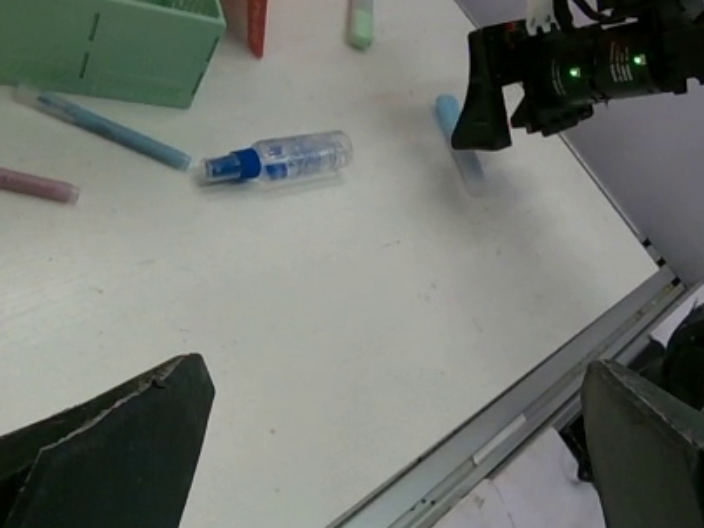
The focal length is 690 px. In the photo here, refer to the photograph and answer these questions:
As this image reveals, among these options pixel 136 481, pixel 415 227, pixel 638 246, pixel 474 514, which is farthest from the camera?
pixel 638 246

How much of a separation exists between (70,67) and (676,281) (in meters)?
0.686

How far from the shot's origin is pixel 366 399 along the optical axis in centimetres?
49.2

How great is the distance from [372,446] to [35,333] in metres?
0.224

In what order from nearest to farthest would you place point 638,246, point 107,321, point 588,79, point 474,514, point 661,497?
1. point 661,497
2. point 107,321
3. point 474,514
4. point 588,79
5. point 638,246

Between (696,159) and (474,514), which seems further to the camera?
(696,159)

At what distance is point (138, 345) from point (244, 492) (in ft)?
0.367

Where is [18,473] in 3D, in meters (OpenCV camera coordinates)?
(-0.041, 0.026, 0.086)

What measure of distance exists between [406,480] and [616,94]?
13.25 inches

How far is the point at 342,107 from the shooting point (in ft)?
2.127

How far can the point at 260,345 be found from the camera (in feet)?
1.559

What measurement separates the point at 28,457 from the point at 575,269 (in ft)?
2.177

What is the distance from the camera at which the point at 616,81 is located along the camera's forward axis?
1.693 ft

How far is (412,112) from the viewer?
2.289 feet

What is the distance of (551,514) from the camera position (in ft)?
1.685

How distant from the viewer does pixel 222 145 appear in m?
0.555

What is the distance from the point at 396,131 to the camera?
0.668 m

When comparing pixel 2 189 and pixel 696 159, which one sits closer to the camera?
pixel 2 189

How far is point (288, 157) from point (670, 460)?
1.575 ft

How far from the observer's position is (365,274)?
55.4cm

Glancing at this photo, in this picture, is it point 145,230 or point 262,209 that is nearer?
point 145,230

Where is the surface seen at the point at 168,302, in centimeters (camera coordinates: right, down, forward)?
(-11.9, 2.6, 46.1)

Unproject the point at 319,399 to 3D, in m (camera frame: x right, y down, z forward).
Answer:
(-0.021, 0.094, 0.474)
